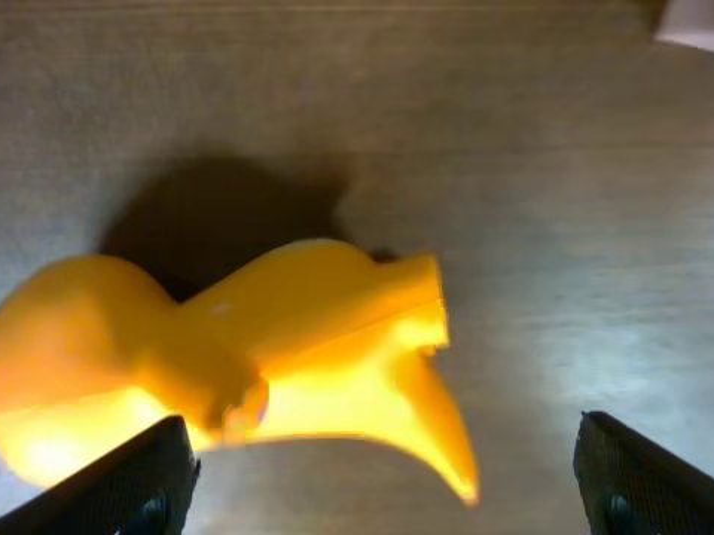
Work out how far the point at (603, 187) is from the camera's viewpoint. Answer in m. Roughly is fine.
0.17 m
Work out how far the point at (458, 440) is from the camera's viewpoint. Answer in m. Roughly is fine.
0.14 m
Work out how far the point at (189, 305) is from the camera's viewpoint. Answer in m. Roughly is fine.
0.14 m
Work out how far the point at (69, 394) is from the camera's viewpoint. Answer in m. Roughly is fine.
0.13 m
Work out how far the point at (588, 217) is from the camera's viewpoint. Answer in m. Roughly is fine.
0.17 m
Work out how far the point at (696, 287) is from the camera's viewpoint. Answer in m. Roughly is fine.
0.18 m
